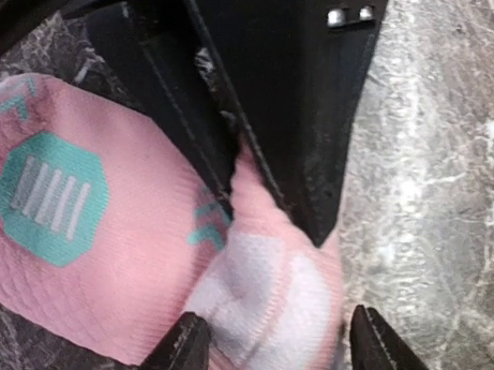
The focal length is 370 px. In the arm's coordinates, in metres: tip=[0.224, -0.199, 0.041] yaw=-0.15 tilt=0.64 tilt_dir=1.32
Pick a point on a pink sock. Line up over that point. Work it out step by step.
Pink sock: pixel (77, 217)
Where the gripper would land: (280, 327)
Offset right in the image: about -0.069 m
Offset up in the image: about 0.030 m
Image right, in the arm's axes = (cos(yaw), sin(yaw)) = (cos(-0.15), sin(-0.15)) = (0.989, -0.149)
Image up, in the arm's axes = (-sin(yaw), cos(yaw)) = (0.149, 0.989)
Move = offset right * image right + offset up * image up = -0.069 * (0.989, -0.149) + 0.030 * (0.149, 0.989) = (-0.064, 0.040) m
New position = tip + move = (0.224, -0.199) + (-0.064, 0.040) = (0.160, -0.159) m
Distance to move = sqrt((-0.064)^2 + 0.040^2) = 0.075 m
Lined up before the move (within 0.02 m)? 0.075 >= 0.02, so no
